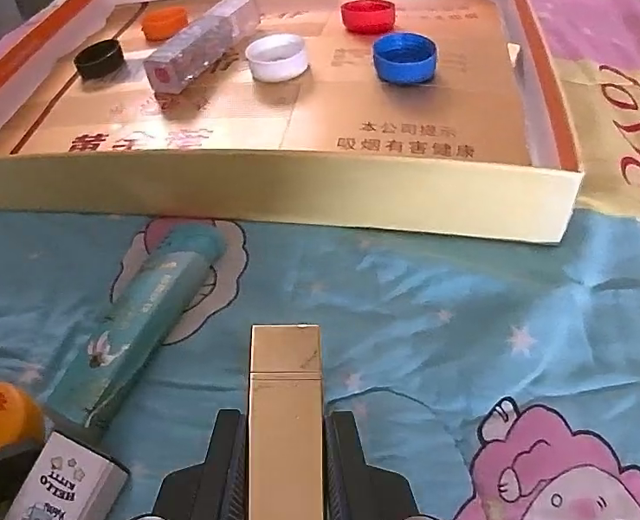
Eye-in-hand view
Input: For this image, is the spot at 47,400 less than 300mm away from the camera? (Y/N)
Output: Y
Input: How far is the spot at 411,52 beyond the spot at 95,342 as seen from the camera? Answer in a sentence.
Output: The spot at 411,52 sits 88mm further back.
Input: What's the camera depth reading for the spot at 12,251? Tell me briefly.
Output: Roughly 200mm from the viewpoint.
Input: What's the spatial distance between the spot at 411,52 and the spot at 303,86? Answer in a sentence.
Output: I get 55mm.
